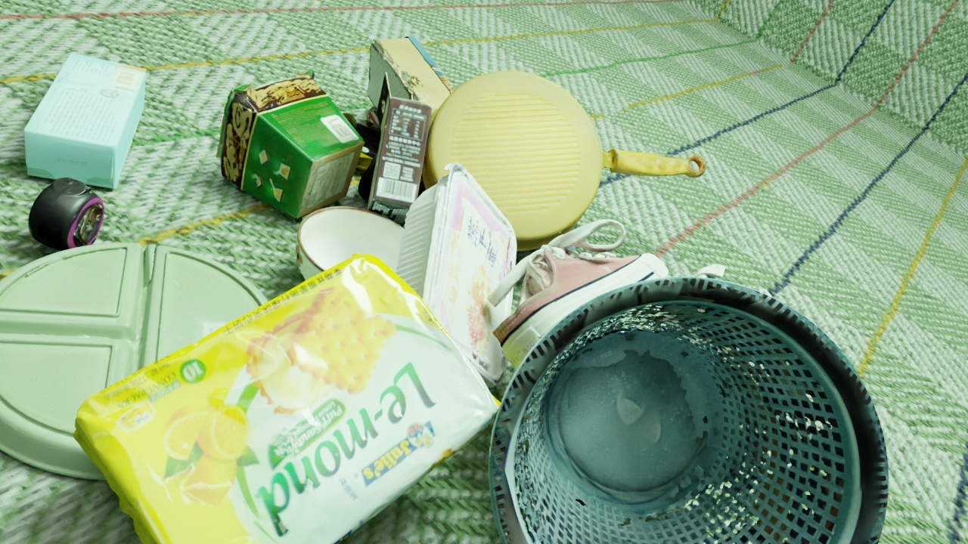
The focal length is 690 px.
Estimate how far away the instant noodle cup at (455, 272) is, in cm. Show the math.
Endpoints: (449, 165), (494, 382)
Actual size ≈ 20.0 cm
Apparent size = sqrt((494 - 449)^2 + (382 - 165)^2) = 222 px
Distance from the camera = focal length * actual size / apparent size = 690 * 20.0 / 222 = 62.2 cm
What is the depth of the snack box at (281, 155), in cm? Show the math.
Endpoints: (219, 146), (363, 146)
Actual size ≈ 15.1 cm
Apparent size = 363 - 219 = 144 px
Distance from the camera = focal length * actual size / apparent size = 690 * 15.1 / 144 = 72.4 cm
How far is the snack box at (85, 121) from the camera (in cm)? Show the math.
Endpoints: (82, 55), (54, 179)
Actual size ≈ 12.8 cm
Apparent size = sqrt((82 - 54)^2 + (179 - 55)^2) = 127 px
Distance from the camera = focal length * actual size / apparent size = 690 * 12.8 / 127 = 69.5 cm
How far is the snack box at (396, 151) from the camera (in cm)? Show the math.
Endpoints: (407, 98), (387, 217)
Actual size ≈ 12.3 cm
Apparent size = sqrt((407 - 387)^2 + (217 - 98)^2) = 121 px
Distance from the camera = focal length * actual size / apparent size = 690 * 12.3 / 121 = 70.1 cm
